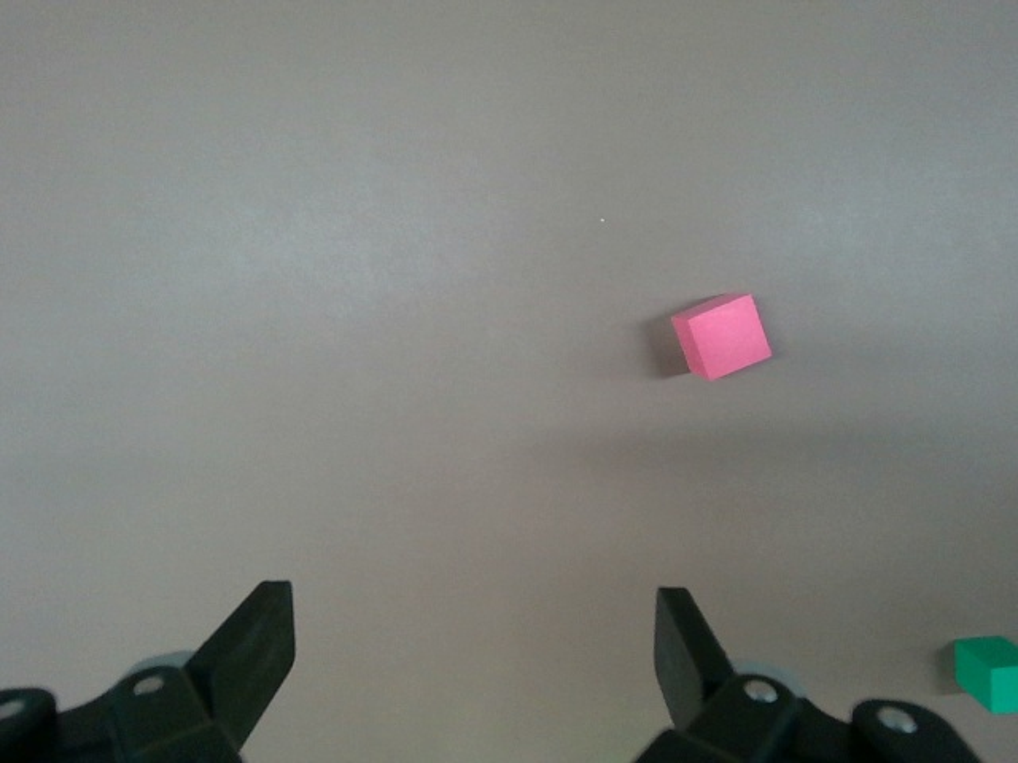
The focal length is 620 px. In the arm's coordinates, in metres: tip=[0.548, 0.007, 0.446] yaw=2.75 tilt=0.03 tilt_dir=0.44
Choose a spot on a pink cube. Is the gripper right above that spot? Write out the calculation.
Pink cube: at (721, 336)
Going straight down, the gripper lands at: (514, 399)
Gap right in the image ≈ 0.184 m
Gap up in the image ≈ 0.061 m
Image right, in the arm's axes = (cos(yaw), sin(yaw)) = (cos(2.75), sin(2.75)) = (-0.924, 0.382)
Image up, in the arm's axes = (-sin(yaw), cos(yaw)) = (-0.382, -0.924)
Move = gap right * image right + gap up * image up = 0.184 * (-0.924, 0.382) + 0.061 * (-0.382, -0.924) = (-0.193, 0.014) m
New position = tip + move = (0.548, 0.007) + (-0.193, 0.014) = (0.355, 0.021) m
Length of the move = sqrt((-0.193)^2 + 0.014^2) = 0.194 m
Lined up (within 0.02 m)? 0.194 >= 0.02, so no
